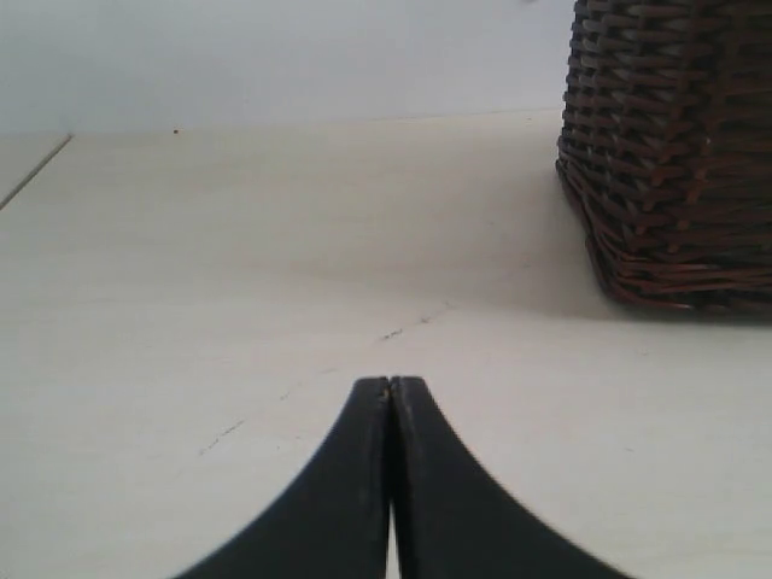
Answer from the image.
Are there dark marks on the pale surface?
Yes, there are a few dark marks on the pale surface.

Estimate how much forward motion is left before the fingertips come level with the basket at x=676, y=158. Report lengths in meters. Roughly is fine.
0.23

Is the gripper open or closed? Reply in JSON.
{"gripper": "closed"}

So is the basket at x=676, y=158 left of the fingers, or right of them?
right

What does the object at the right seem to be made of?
It seems to be made of woven wicker.

